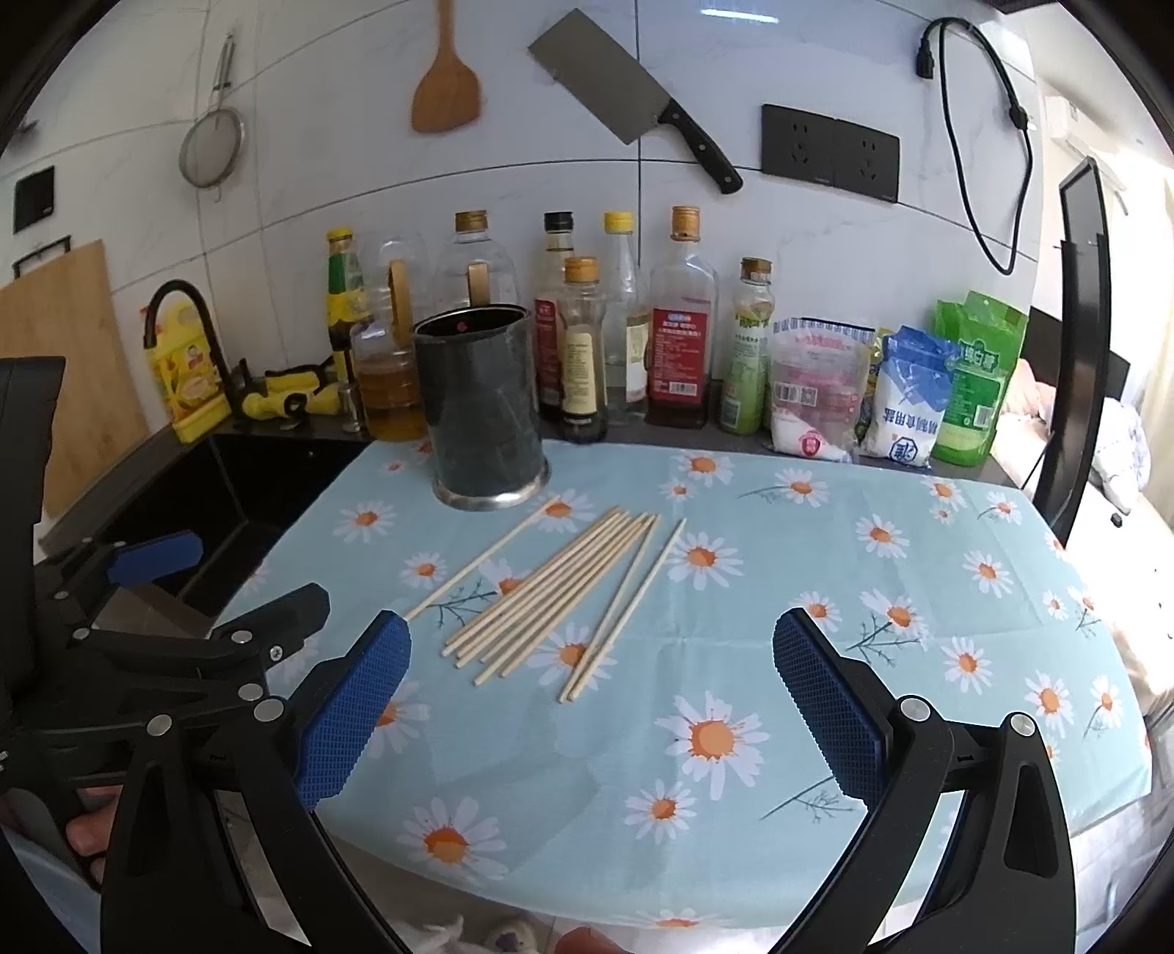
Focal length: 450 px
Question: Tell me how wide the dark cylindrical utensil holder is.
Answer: 3.7 inches

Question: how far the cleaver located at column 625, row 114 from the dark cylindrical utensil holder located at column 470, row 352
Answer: 13.3 inches

